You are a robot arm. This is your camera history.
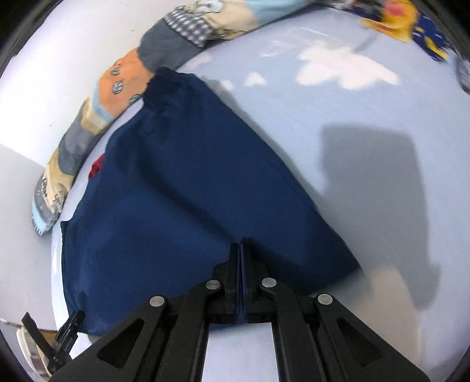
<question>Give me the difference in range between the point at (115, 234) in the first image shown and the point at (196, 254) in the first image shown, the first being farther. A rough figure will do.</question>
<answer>3 centimeters.</answer>
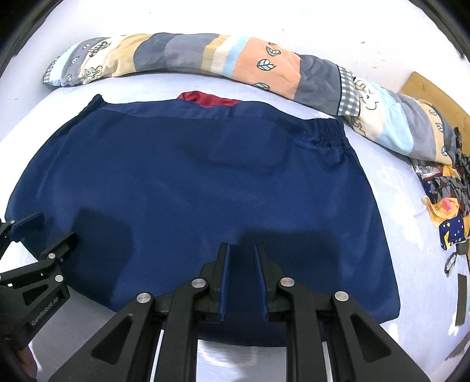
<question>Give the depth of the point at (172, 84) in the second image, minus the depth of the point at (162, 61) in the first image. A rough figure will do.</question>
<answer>6 centimeters.</answer>
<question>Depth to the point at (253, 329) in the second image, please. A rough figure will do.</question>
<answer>11 centimeters.</answer>
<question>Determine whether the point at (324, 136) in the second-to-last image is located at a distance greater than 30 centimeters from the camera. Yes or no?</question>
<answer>No.</answer>
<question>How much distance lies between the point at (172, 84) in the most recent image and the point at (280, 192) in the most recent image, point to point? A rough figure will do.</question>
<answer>38 centimeters.</answer>
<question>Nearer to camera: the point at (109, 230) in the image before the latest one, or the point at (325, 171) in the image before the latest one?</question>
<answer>The point at (325, 171) in the image before the latest one.</answer>
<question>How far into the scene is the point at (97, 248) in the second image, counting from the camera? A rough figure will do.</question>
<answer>12 centimeters.</answer>
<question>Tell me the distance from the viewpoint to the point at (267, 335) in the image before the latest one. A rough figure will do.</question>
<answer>10 centimeters.</answer>
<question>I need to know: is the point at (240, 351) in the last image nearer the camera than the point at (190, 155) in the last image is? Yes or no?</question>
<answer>Yes.</answer>
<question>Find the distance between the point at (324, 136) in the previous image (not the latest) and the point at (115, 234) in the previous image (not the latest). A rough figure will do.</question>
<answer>22 centimeters.</answer>
